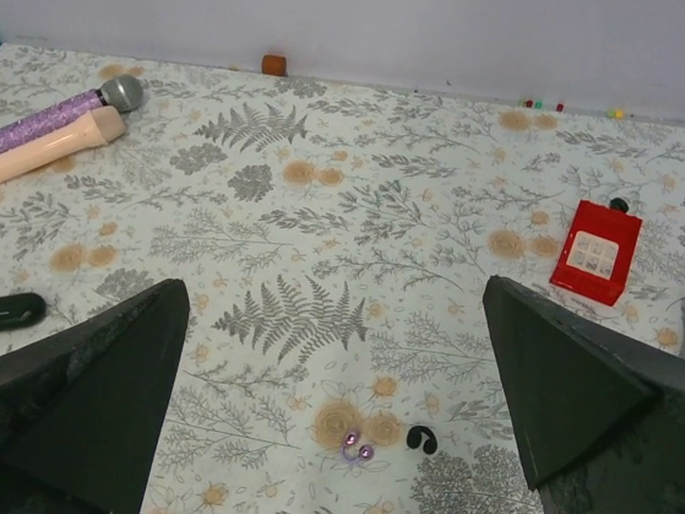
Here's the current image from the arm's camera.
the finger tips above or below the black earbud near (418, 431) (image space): Above.
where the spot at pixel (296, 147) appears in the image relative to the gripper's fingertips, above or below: Above.
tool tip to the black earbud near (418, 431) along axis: 77 mm.
